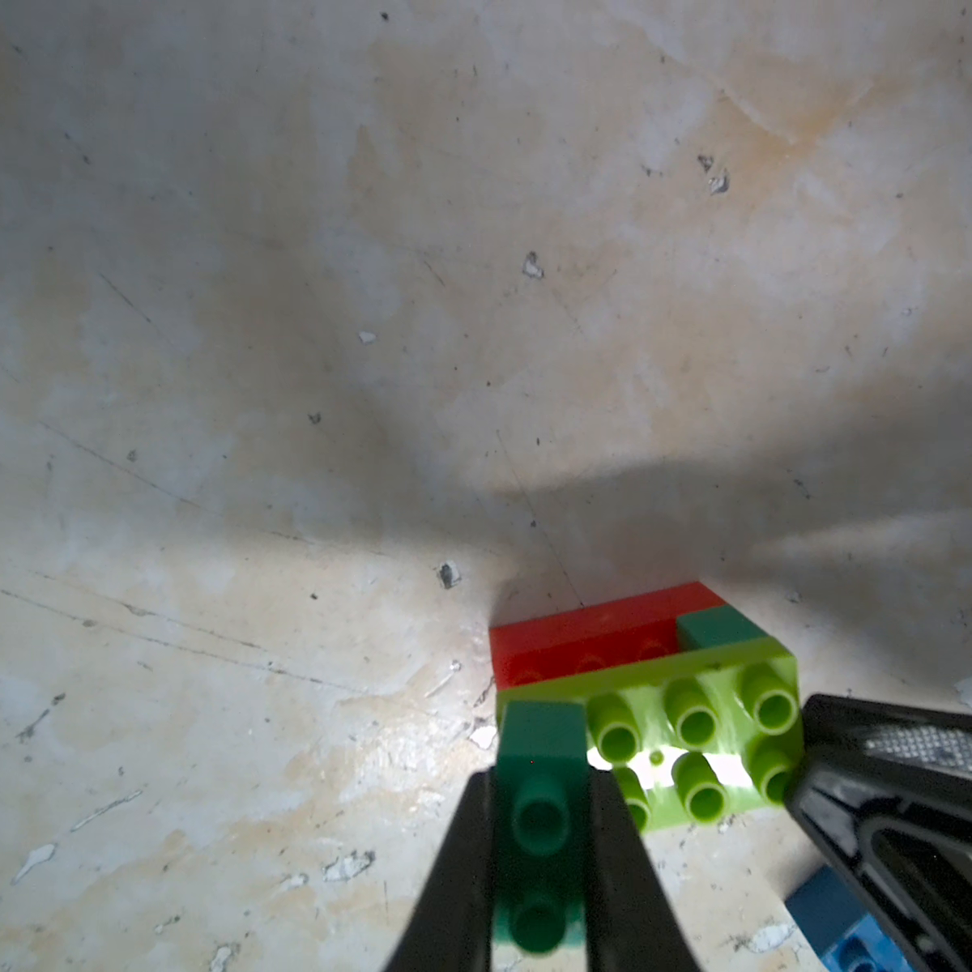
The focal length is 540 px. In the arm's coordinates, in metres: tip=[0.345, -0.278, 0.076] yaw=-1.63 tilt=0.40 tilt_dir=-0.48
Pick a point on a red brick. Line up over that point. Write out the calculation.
Red brick: pixel (598, 630)
Going straight down, the gripper lands at: (524, 699)
Gap right in the image ≈ 0.019 m
Gap up in the image ≈ 0.012 m
Image right, in the arm's axes = (cos(yaw), sin(yaw)) = (cos(-1.63), sin(-1.63)) = (-0.059, -0.998)
Image up, in the arm's axes = (-sin(yaw), cos(yaw)) = (0.998, -0.059)
Move = gap right * image right + gap up * image up = 0.019 * (-0.059, -0.998) + 0.012 * (0.998, -0.059) = (0.011, -0.020) m
Goal = tip + move = (0.345, -0.278) + (0.011, -0.020) = (0.356, -0.298) m
Length of the move = sqrt(0.011^2 + (-0.020)^2) = 0.023 m
Already lined up (within 0.02 m)? 0.023 >= 0.02, so no
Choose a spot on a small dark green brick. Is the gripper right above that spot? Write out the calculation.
Small dark green brick: pixel (537, 820)
Going straight down, the gripper lands at: (524, 699)
Gap right in the image ≈ -0.004 m
Gap up in the image ≈ 0.007 m (measured in the arm's xy plane; from this camera angle, the point appears below the landing spot)
Image right, in the arm's axes = (cos(yaw), sin(yaw)) = (cos(-1.63), sin(-1.63)) = (-0.059, -0.998)
Image up, in the arm's axes = (-sin(yaw), cos(yaw)) = (0.998, -0.059)
Move = gap right * image right + gap up * image up = -0.004 * (-0.059, -0.998) + 0.007 * (0.998, -0.059) = (0.007, 0.004) m
Goal = tip + move = (0.345, -0.278) + (0.007, 0.004) = (0.352, -0.274) m
Length of the move = sqrt(0.007^2 + 0.004^2) = 0.008 m
Lined up (within 0.02 m)? 0.008 < 0.02, so yes
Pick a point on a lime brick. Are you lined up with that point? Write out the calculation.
Lime brick: pixel (689, 731)
Going straight down, the gripper lands at: (524, 699)
Gap right in the image ≈ 0.031 m
Gap up in the image ≈ 0.002 m
Image right, in the arm's axes = (cos(yaw), sin(yaw)) = (cos(-1.63), sin(-1.63)) = (-0.059, -0.998)
Image up, in the arm's axes = (-sin(yaw), cos(yaw)) = (0.998, -0.059)
Move = gap right * image right + gap up * image up = 0.031 * (-0.059, -0.998) + 0.002 * (0.998, -0.059) = (0.000, -0.031) m
Goal = tip + move = (0.345, -0.278) + (0.000, -0.031) = (0.345, -0.309) m
Length of the move = sqrt(0.000^2 + (-0.031)^2) = 0.031 m
Lined up (within 0.02 m)? 0.031 >= 0.02, so no
